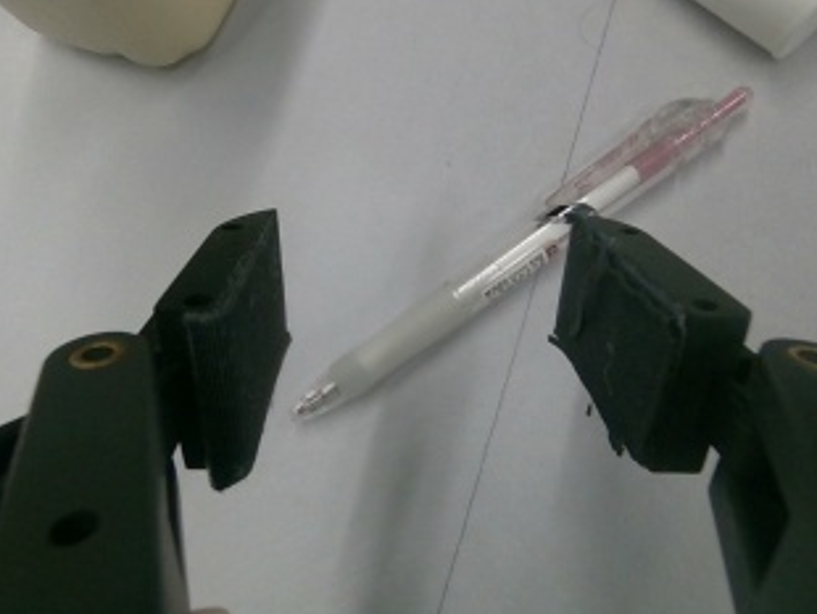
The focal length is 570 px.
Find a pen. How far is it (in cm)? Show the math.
Pixel: (647, 156)
Edge pixels: (293, 412), (741, 87)
Apparent span = √((741 − 293)² + (412 − 87)²) = 553 px
Physical span ≈ 15.5 cm
Distance = focal length × physical span ÷ apparent span = 570 × 15.5 ÷ 553 = 16.0 cm
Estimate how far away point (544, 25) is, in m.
0.17
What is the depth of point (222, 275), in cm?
8.8
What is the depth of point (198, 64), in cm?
19.3
